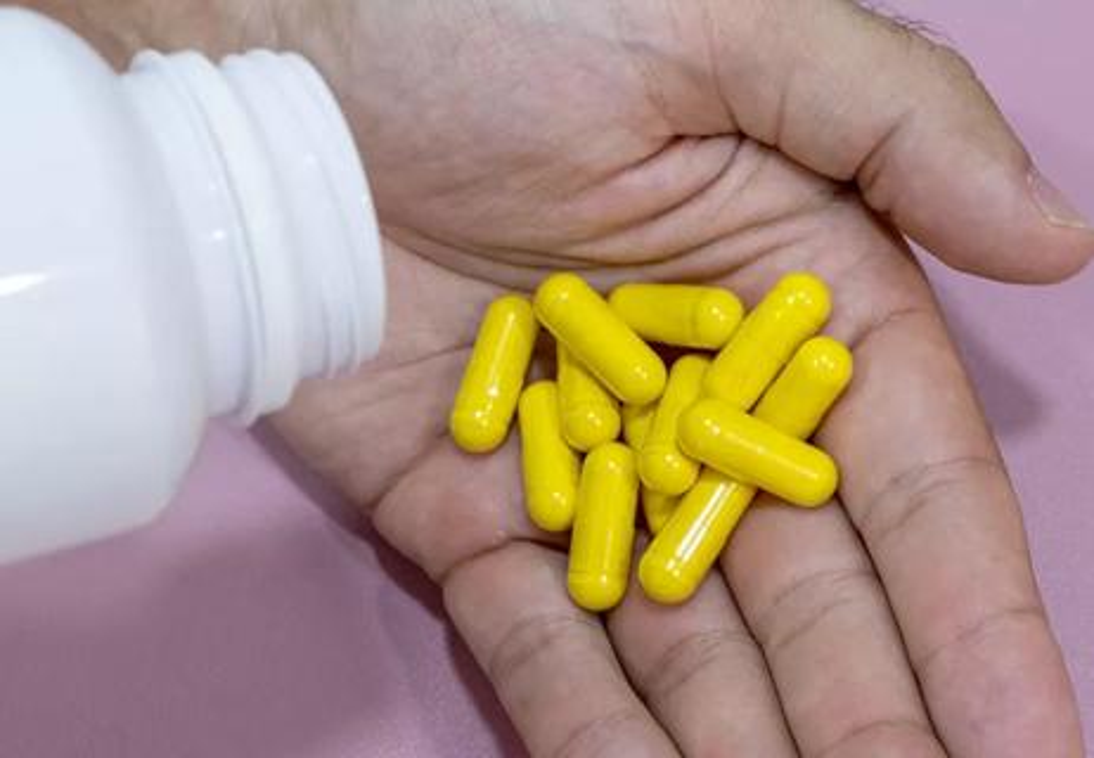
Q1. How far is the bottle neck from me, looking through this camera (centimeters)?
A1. 27.2

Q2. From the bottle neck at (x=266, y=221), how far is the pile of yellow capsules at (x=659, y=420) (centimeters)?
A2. 9.6

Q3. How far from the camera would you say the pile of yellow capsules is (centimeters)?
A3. 35.3

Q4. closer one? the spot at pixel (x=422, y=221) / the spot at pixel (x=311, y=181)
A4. spot at pixel (x=311, y=181)

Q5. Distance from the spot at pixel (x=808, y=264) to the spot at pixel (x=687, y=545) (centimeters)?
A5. 4.8

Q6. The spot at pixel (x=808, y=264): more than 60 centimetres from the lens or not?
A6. No

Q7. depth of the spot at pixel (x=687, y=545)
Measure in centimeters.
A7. 33.8

